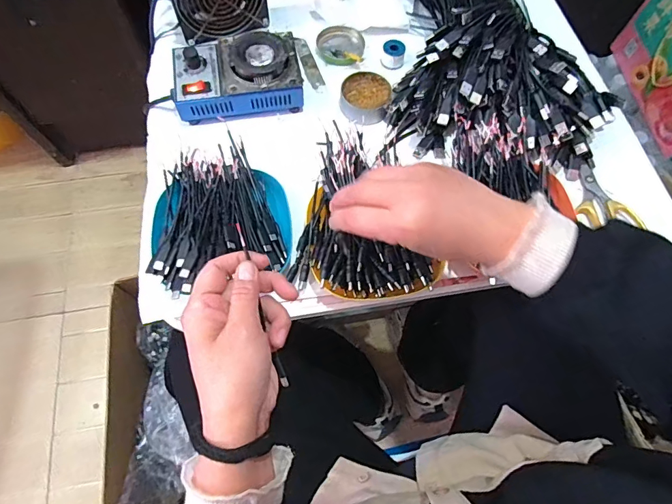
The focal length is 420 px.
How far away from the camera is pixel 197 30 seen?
54.7 centimetres

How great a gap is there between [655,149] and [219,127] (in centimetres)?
91.3

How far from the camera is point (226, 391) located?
277mm

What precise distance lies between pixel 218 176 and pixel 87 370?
2.271 feet

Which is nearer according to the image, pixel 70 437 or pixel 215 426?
pixel 215 426

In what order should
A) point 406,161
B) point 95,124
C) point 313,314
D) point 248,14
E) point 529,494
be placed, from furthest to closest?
point 95,124
point 248,14
point 406,161
point 313,314
point 529,494

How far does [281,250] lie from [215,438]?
0.198 metres

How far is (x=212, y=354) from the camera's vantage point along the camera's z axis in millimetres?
287

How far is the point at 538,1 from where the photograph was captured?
2.075ft

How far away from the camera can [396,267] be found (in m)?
0.401

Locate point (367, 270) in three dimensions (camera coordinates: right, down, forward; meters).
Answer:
(0.030, 0.017, 0.409)

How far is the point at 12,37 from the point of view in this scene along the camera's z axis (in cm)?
76.7

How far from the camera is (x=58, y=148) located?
103.6 centimetres

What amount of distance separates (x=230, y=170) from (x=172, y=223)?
3.21 inches

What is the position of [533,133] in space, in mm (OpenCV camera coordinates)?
(223, -134, 468)

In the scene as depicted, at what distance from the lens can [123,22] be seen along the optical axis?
76.1 cm

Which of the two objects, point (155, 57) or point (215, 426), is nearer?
point (215, 426)

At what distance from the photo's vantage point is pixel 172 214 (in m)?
0.423

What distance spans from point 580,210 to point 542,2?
0.372 m

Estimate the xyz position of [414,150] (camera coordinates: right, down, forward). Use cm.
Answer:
(9.5, -12.4, 50.4)

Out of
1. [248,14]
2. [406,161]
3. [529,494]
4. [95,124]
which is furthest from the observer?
[95,124]

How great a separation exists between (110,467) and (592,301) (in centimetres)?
67.3

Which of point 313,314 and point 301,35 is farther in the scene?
point 301,35
